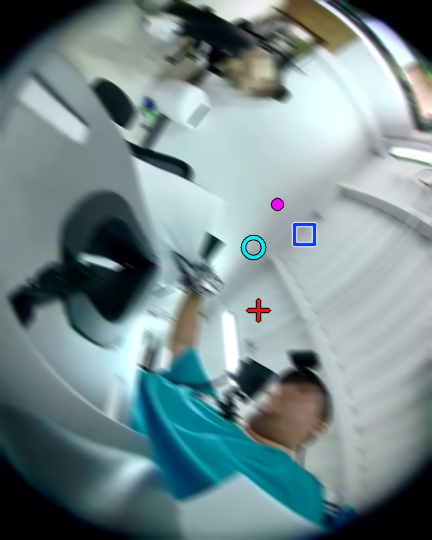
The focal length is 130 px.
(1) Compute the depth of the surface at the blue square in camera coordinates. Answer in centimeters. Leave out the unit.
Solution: 200
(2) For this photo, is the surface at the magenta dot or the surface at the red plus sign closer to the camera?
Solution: surface at the magenta dot
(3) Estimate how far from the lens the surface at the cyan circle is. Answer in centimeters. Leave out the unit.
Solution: 222
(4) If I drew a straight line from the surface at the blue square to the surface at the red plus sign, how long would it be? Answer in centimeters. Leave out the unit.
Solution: 159
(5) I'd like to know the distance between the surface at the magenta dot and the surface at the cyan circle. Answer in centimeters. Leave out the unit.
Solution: 82
